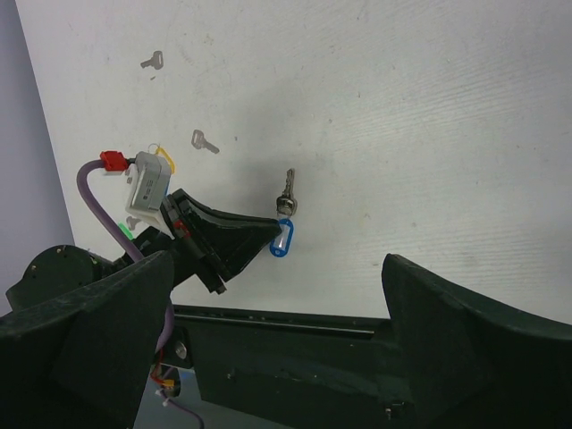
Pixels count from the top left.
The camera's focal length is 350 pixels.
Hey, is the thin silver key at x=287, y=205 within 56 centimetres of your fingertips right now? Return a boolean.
true
